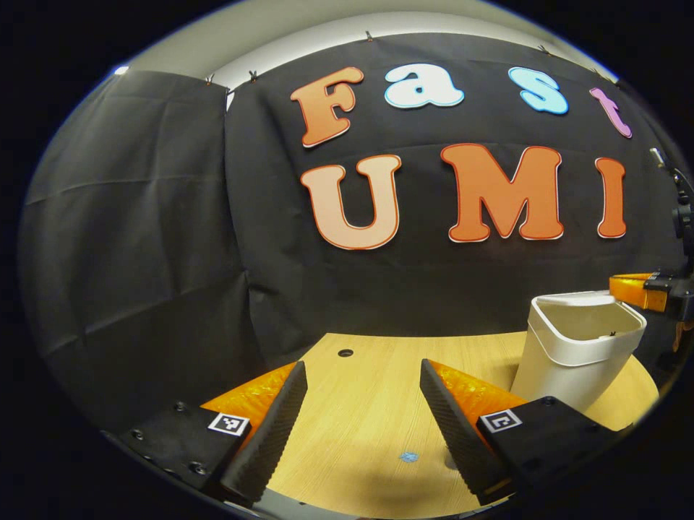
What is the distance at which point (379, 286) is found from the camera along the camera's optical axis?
75.8 centimetres

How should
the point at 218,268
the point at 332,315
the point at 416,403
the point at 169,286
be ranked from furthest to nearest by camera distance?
the point at 332,315 → the point at 218,268 → the point at 169,286 → the point at 416,403

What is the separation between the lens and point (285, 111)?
0.693 m

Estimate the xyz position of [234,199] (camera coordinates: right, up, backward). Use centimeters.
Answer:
(-39.7, 24.1, -72.4)

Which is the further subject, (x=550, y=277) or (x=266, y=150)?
(x=266, y=150)

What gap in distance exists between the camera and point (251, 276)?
30.69 inches

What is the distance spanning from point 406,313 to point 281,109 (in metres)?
0.990

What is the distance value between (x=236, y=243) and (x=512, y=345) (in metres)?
1.020

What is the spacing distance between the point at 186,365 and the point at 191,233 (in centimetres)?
46.7

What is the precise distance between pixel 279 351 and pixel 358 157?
850mm

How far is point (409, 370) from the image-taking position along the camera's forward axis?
0.565 metres

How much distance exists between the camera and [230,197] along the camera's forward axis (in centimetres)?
72.2

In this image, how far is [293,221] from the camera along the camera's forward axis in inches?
31.45

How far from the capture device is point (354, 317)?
825 millimetres

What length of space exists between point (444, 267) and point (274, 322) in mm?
646

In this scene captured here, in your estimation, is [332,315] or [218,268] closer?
[218,268]

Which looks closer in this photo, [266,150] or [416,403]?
[416,403]

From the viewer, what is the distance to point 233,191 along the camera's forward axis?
72.0 centimetres

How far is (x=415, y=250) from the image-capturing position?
682 mm

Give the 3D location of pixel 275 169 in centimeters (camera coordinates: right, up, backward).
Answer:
(-26.1, 37.2, -75.6)

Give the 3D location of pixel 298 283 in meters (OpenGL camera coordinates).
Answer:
(-0.181, -0.098, -0.841)

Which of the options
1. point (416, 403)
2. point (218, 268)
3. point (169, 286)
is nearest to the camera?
point (416, 403)

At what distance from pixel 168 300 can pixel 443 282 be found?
840mm
